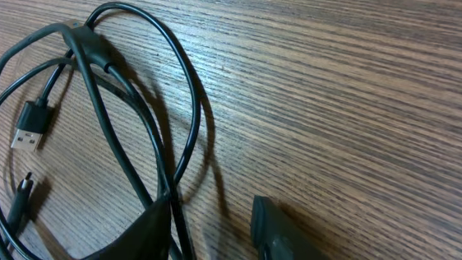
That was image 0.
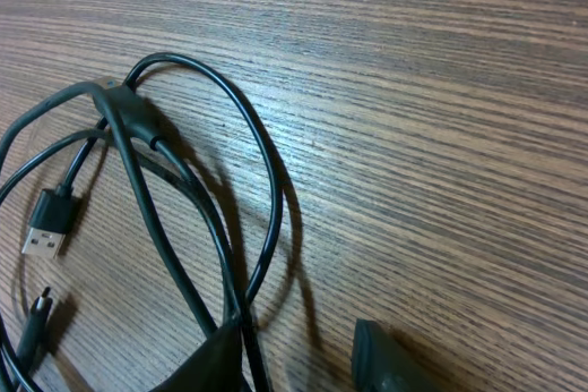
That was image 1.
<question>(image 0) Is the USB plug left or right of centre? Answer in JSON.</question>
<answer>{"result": "left"}</answer>
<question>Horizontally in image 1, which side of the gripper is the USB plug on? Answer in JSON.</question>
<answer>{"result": "left"}</answer>
